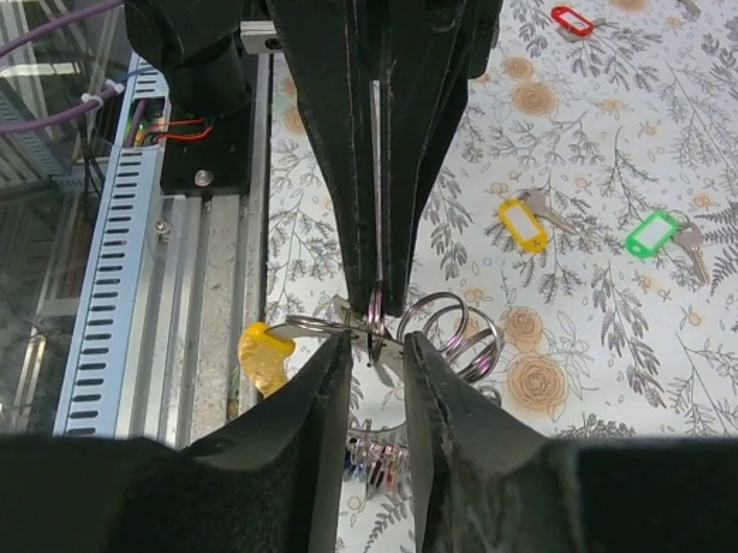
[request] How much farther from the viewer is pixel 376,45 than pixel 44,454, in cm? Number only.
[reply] 8.7
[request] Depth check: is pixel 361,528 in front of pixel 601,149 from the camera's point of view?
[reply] yes
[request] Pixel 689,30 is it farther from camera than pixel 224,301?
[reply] yes
